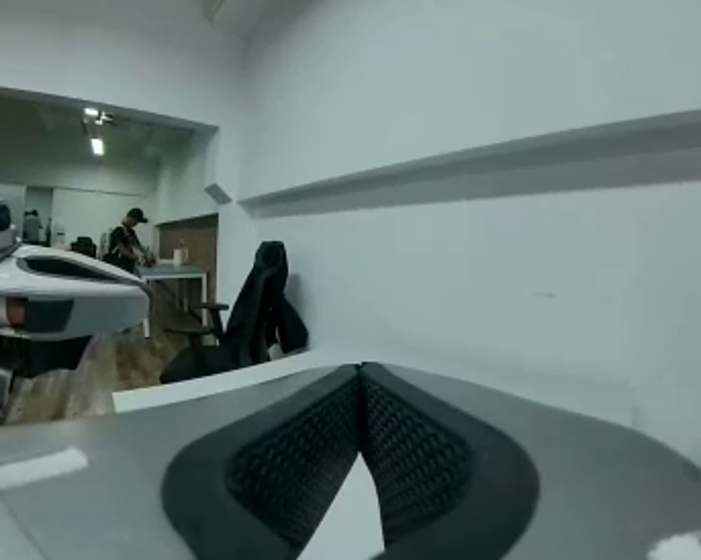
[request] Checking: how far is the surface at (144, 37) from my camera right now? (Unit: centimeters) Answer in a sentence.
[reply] Looking through the camera, the surface at (144, 37) is about 177.6 centimeters away.
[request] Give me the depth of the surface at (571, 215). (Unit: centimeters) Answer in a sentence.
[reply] The range from the camera to the surface at (571, 215) is 82.8 centimeters.
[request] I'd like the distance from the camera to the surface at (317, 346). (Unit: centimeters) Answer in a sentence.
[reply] From the viewpoint of this photo, the surface at (317, 346) is 193.5 centimeters away.
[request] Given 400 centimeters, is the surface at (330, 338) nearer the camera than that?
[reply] Yes
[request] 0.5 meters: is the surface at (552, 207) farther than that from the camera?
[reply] Yes
